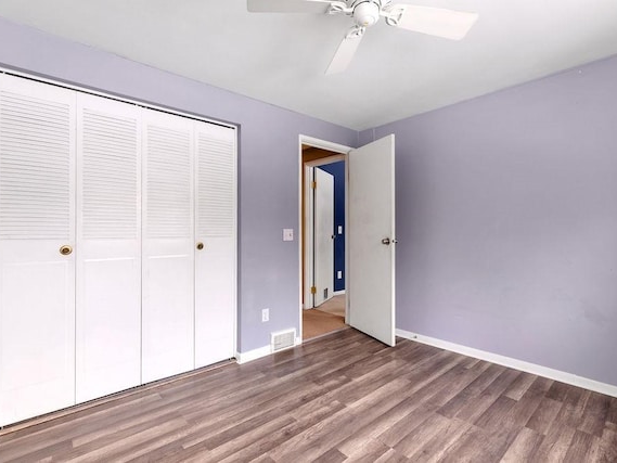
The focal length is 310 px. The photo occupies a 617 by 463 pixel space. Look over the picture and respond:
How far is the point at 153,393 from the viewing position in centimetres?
217

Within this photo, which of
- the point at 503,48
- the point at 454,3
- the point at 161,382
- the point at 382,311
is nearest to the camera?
the point at 454,3

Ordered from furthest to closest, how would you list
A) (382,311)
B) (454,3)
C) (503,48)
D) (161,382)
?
1. (382,311)
2. (161,382)
3. (503,48)
4. (454,3)

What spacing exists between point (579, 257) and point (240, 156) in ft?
8.83

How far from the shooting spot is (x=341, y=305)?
4.60 metres

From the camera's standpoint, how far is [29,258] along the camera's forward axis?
5.99ft

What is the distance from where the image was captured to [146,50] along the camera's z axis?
201cm

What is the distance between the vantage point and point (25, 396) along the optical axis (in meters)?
1.83

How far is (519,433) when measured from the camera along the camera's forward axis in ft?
5.55

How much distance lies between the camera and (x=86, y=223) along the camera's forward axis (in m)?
2.01

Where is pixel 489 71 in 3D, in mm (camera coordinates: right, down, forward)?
(1319, -1169, 2227)

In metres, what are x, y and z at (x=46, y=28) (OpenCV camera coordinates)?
(-1.49, -1.16, 1.80)

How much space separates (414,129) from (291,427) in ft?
9.22

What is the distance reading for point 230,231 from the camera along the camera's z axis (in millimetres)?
2673

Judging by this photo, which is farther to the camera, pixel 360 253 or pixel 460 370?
pixel 360 253

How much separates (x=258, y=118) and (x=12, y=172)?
67.2 inches

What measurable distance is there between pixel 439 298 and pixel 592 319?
3.60 ft

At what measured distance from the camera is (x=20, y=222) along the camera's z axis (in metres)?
1.80

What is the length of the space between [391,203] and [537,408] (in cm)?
181

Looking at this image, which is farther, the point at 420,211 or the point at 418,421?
the point at 420,211

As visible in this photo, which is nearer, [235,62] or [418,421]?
[418,421]

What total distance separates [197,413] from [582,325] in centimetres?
267

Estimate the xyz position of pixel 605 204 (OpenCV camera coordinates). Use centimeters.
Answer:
(201, -18, 205)
